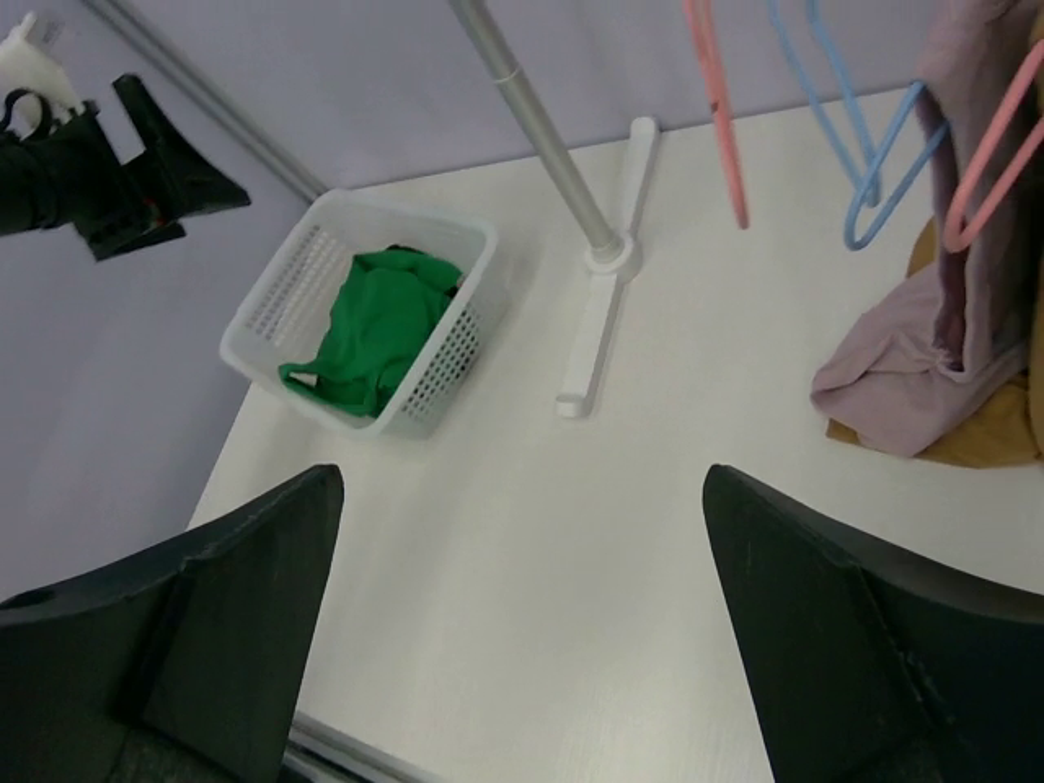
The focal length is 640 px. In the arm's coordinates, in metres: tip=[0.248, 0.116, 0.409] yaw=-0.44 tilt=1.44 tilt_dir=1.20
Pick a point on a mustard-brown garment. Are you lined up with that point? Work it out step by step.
Mustard-brown garment: pixel (995, 439)
Where the gripper would land if it went straight down: (792, 683)
Offset right in the image ≈ 0.168 m
Offset up in the image ≈ 0.142 m
Image right, in the arm's axes = (cos(yaw), sin(yaw)) = (cos(-0.44), sin(-0.44)) = (0.905, -0.426)
Image up, in the arm's axes = (-sin(yaw), cos(yaw)) = (0.426, 0.905)
Move = offset right × image right + offset up × image up = 0.168 × (0.905, -0.426) + 0.142 × (0.426, 0.905) = (0.213, 0.057) m
New position = tip + move = (0.248, 0.116) + (0.213, 0.057) = (0.461, 0.173) m
Distance to move = √(0.213² + 0.057²) = 0.220 m
Lined up (within 0.02 m)? 0.220 ≥ 0.02, so no
